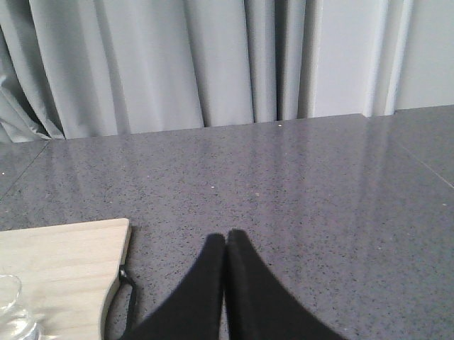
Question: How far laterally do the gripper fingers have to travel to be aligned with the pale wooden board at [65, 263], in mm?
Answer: Compared with the fingertips, the pale wooden board at [65, 263] sits off to the side by 178 millimeters to the left.

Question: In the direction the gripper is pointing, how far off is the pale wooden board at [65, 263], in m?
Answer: Looking down the gripper's axis, the fingertips are behind the pale wooden board at [65, 263] by 0.225 meters.

